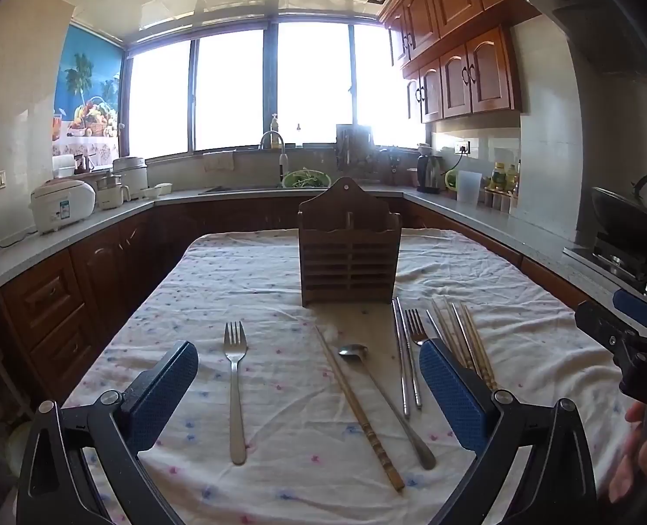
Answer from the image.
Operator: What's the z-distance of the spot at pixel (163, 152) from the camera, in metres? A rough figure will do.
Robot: 1.83 m.
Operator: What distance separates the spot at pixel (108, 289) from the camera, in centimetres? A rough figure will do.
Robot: 89 cm.
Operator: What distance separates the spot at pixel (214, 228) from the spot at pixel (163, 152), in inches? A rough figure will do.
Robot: 44 in.
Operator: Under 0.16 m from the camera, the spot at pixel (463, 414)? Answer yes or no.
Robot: Yes.
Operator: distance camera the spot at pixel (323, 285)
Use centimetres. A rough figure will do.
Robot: 39 cm.
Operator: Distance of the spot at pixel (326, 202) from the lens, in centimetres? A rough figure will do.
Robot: 41 cm.
